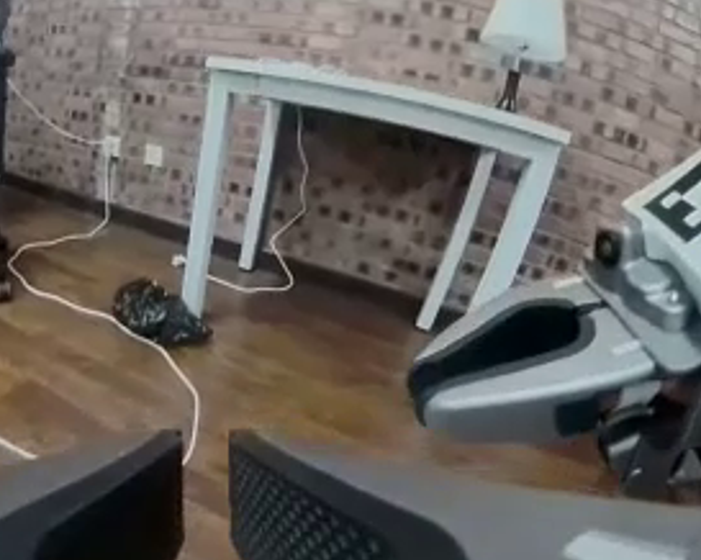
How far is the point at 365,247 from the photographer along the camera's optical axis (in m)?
1.535

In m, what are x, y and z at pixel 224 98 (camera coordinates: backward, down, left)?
(-0.831, -0.438, 0.280)

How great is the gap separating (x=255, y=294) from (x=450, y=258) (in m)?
0.708

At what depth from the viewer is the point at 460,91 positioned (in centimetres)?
130.6

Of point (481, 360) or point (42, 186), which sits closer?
point (481, 360)

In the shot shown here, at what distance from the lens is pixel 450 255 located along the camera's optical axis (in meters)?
1.429

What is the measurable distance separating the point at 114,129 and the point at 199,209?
960 millimetres

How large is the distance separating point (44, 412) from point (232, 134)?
1199 mm

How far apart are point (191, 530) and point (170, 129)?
1.467 metres

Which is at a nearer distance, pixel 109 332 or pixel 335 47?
pixel 109 332

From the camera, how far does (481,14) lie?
120.2cm

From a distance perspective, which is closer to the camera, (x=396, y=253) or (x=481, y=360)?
(x=481, y=360)

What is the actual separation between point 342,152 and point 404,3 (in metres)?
0.574

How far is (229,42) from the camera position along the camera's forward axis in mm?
1283

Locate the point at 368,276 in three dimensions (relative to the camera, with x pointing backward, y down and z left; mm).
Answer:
(-1575, -15, -71)

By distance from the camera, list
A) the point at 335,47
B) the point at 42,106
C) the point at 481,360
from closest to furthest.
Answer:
the point at 481,360
the point at 335,47
the point at 42,106

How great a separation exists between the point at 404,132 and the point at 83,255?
1.297 metres

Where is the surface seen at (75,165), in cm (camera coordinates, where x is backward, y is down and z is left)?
(-151.6, -57.1, 132.6)

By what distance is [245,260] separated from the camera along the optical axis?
154.4 cm

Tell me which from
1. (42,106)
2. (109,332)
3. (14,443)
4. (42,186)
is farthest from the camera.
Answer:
(42,186)

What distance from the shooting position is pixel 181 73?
1.335 metres

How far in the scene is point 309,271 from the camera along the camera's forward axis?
1.586m

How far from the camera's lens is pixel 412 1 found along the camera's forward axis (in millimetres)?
1202
